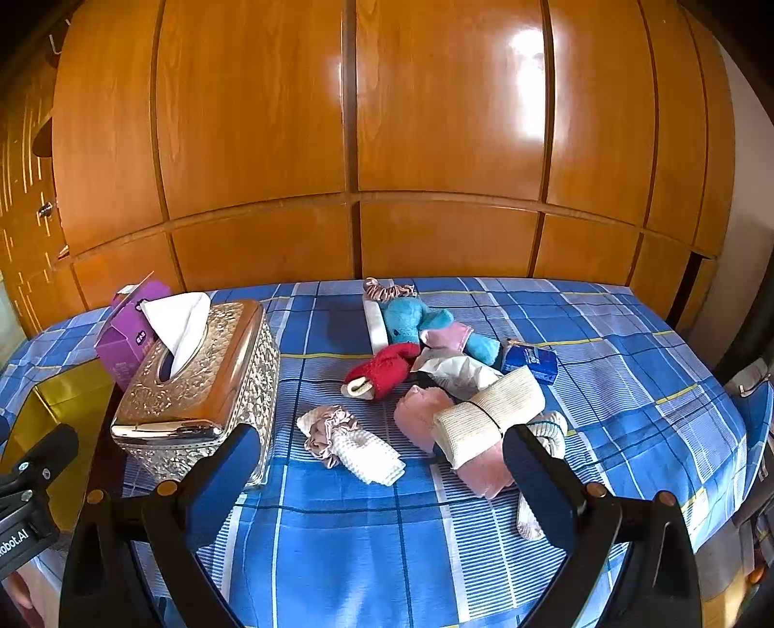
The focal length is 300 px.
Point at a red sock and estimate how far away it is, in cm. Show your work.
Pixel: (388, 367)
Edge pixels: (375, 355), (396, 385)
Size in the image = √((396 − 375)² + (385 − 355)²) = 37 px
Actual size ≈ 3.8 cm
Depth = focal length × actual size ÷ size in the image = 300 × 3.8 ÷ 37 = 30.8 cm
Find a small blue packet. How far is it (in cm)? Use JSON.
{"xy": [541, 361], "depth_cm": 33.4}
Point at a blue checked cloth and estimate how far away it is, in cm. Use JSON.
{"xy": [320, 548], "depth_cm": 18.1}
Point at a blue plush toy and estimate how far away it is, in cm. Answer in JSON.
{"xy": [407, 317], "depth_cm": 35.6}
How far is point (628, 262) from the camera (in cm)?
60.3
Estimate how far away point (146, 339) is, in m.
0.232
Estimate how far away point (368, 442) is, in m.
0.238
